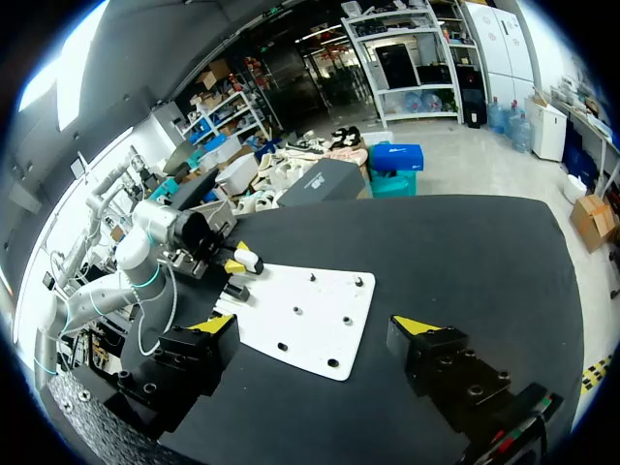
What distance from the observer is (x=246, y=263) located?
358 millimetres

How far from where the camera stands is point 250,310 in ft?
1.099

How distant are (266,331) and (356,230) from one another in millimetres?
238

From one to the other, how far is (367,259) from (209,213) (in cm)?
55.4

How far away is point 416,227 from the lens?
1.052 feet

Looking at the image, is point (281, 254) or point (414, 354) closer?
point (414, 354)

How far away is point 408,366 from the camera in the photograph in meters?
0.074

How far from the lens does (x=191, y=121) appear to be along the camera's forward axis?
337.1cm

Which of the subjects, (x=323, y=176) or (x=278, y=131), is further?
(x=278, y=131)

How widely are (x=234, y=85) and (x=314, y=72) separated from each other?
1.514 meters

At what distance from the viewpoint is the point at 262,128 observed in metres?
3.114

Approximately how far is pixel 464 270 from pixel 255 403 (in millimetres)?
361

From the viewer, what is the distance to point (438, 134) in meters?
1.927

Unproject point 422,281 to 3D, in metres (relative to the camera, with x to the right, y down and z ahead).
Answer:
(0.153, 0.054, 0.256)

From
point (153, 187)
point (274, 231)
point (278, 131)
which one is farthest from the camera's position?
point (278, 131)

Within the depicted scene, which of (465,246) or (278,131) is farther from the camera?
(278,131)

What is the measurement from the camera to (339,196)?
775mm

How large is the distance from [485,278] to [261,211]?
55.4 cm

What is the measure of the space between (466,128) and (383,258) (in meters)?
2.850

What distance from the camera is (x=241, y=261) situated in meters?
0.358

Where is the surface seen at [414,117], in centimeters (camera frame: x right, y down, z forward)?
(144.1, -181.7, 228.8)

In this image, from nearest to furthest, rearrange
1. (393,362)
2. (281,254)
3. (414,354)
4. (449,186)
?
(414,354)
(393,362)
(281,254)
(449,186)

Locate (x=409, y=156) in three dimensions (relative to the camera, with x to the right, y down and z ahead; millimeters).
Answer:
(577, -529, 1068)
